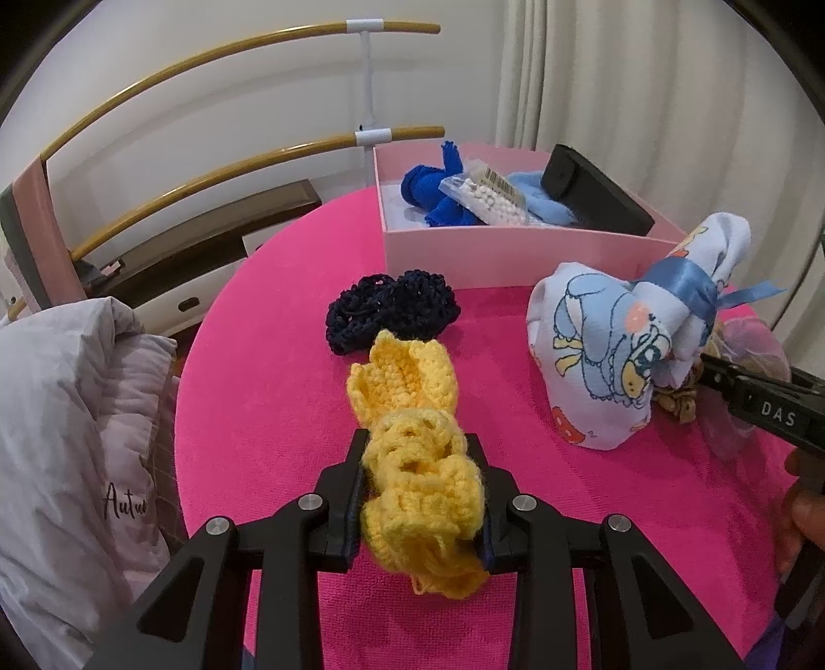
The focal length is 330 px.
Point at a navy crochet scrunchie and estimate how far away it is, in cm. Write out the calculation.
Location: (413, 305)
Edges: (325, 320), (454, 298)
Apparent size = √((454 − 325)² + (320 − 298)²) = 131 px
Real size ≈ 6.2 cm
Depth = focal length × real size / apparent size = 330 × 6.2 / 131 = 15.6 cm
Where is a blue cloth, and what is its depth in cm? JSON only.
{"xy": [542, 205], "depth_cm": 25.7}
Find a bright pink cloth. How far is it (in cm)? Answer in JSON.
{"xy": [264, 415], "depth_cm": 14.1}
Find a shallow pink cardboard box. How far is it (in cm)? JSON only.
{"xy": [477, 256], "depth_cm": 16.5}
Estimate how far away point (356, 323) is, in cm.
14.9
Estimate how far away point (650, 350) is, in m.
0.090
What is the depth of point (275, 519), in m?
0.068
